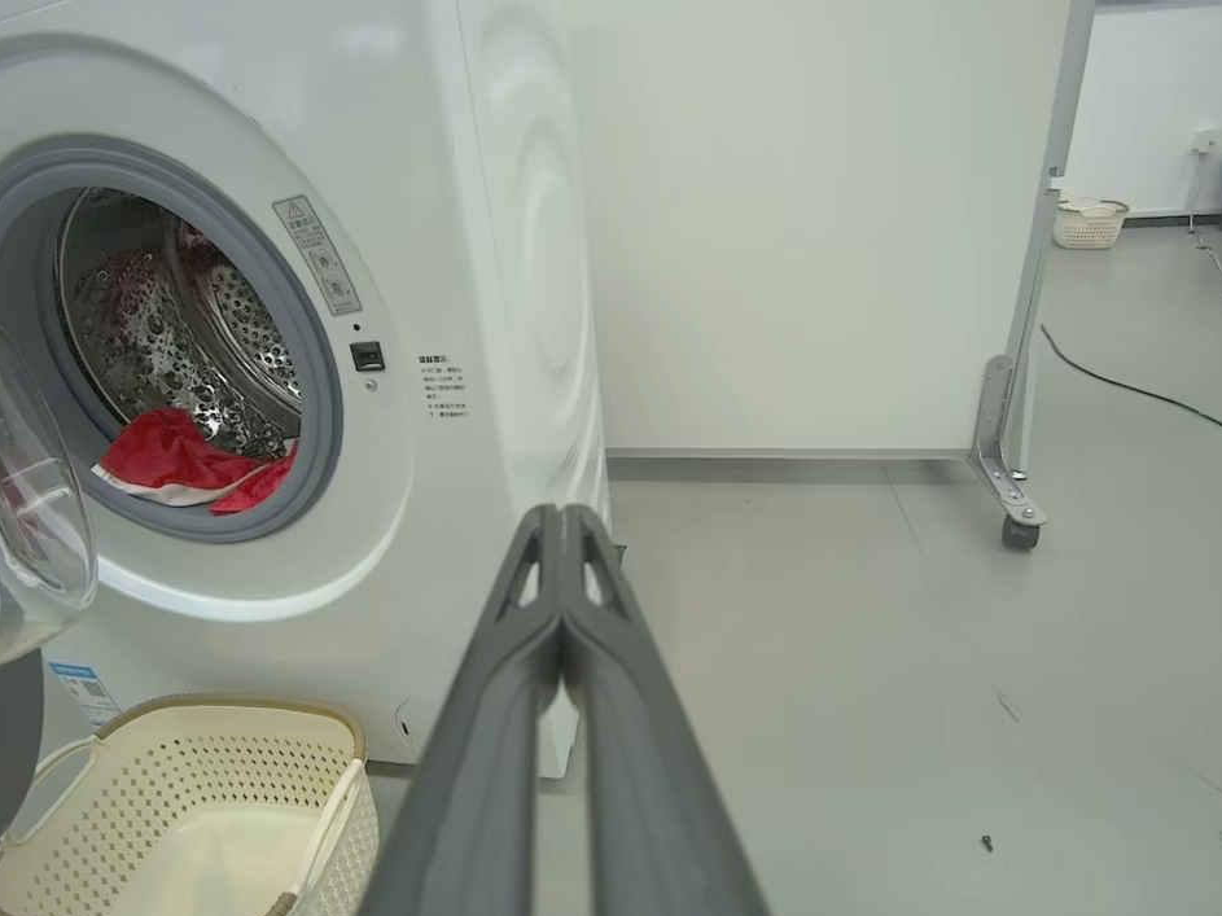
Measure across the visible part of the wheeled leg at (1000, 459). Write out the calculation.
Actual size ≈ 22.8 cm
Edge pixels: (985, 381), (1019, 550)
Apparent size = √((1019 - 985)² + (550 - 381)²) = 172 px
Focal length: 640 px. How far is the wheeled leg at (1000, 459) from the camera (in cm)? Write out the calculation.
Depth = focal length × actual size / apparent size = 640 × 22.8 / 172 = 84.8 cm
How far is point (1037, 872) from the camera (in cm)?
48.9
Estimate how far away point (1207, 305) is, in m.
1.42
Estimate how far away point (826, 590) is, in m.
0.80
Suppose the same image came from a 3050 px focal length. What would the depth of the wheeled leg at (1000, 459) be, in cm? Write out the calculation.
Depth = focal length × actual size / apparent size = 3050 × 22.8 / 172 = 404.3 cm
